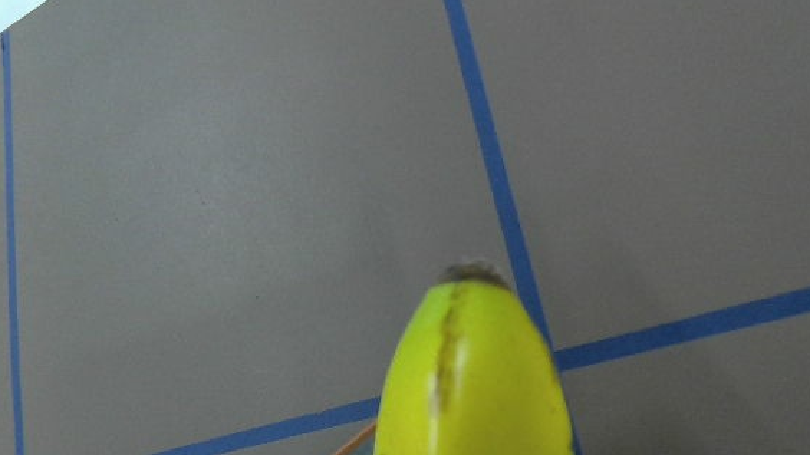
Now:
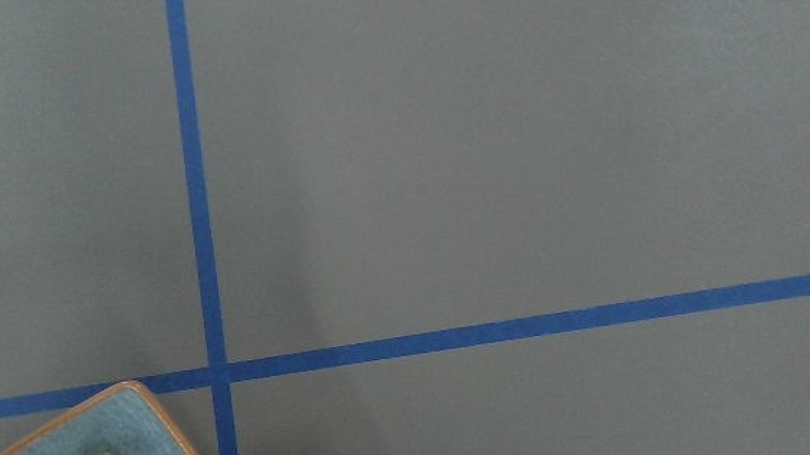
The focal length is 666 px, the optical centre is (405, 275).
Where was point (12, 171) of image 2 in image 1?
[331, 195]
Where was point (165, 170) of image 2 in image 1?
[469, 165]
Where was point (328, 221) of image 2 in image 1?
[650, 182]
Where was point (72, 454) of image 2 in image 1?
hidden
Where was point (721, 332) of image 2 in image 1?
out of view
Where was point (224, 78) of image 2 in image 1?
[517, 63]
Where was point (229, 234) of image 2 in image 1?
[540, 216]
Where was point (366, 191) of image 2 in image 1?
[692, 141]
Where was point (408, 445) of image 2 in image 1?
[796, 430]
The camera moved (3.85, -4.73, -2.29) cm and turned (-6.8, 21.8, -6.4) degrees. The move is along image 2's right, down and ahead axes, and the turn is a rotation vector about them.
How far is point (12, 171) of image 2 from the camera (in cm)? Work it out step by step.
In image 1: (331, 195)
Lens distortion: small
With the camera's turn undone = (331, 195) rotated by (6.8, -21.8, 6.4) degrees = (60, 72)
Parallax in y = 72 − 171 = -99 px
Pixels from centre = 72 − 275 = -203 px
Depth = (focal length × move down − pixels from centre × move ahead) / parallax = (666 × (-4.73) − (-203) × (-2.29)) / (-99) = (-3150.18 − 464.87) / (-99) = -3615.05 / (-99) = 36.5 cm
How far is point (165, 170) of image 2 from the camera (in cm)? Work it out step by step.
In image 1: (469, 165)
Lens distortion: small
With the camera's turn undone = (469, 165) rotated by (6.8, -21.8, 6.4) degrees = (226, 69)
Parallax in y = 69 − 170 = -101 px
Pixels from centre = 69 − 275 = -206 px
Depth = (focal length × move down − pixels from centre × move ahead) / parallax = (666 × (-4.73) − (-206) × (-2.29)) / (-101) = (-3150.18 − 471.74) / (-101) = -3621.92 / (-101) = 35.9 cm
